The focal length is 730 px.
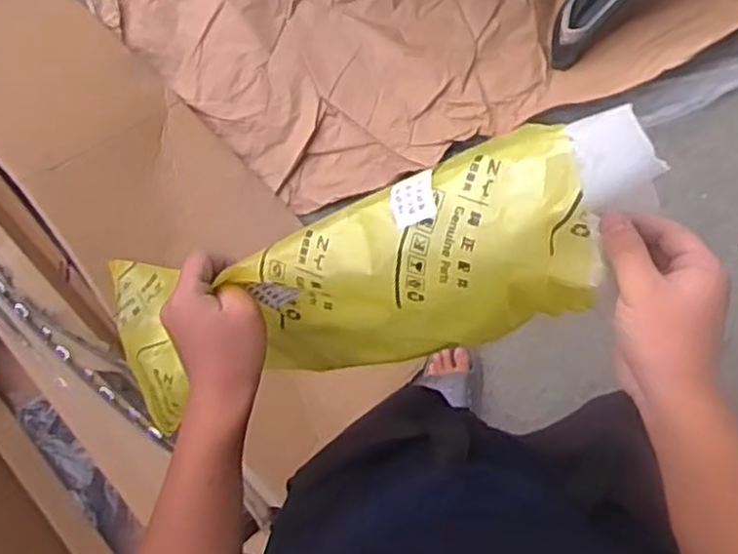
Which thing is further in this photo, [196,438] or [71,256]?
[71,256]

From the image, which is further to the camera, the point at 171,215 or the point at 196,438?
the point at 171,215

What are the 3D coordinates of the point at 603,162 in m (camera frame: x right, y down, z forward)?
(0.139, -0.068, 0.435)

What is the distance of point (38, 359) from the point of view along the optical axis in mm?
1295

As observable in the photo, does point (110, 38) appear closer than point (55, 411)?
No

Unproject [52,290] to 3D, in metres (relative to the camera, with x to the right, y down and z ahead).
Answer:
(-0.566, 0.024, 1.297)

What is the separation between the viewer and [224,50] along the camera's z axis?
1.523 m

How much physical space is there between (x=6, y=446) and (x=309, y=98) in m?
0.922

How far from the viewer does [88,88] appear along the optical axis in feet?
4.810

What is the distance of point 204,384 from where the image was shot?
54.5 centimetres

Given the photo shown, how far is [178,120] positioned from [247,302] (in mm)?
1032

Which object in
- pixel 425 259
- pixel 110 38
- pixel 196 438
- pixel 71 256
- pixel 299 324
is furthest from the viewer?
pixel 110 38

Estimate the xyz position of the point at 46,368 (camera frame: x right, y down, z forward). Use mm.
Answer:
(-581, 164, 1307)

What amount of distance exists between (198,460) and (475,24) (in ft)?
4.094

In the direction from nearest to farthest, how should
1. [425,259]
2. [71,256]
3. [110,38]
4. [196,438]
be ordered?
[425,259], [196,438], [71,256], [110,38]

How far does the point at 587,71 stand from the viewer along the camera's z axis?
1499 millimetres

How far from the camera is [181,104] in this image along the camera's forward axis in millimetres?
1507

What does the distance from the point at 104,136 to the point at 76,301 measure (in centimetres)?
34.0

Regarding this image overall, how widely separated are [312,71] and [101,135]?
0.445 metres

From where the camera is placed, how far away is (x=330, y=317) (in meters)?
0.586

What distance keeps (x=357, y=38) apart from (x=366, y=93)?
0.119m

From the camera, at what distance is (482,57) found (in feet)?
5.027

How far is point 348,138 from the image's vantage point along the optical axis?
1.518 meters
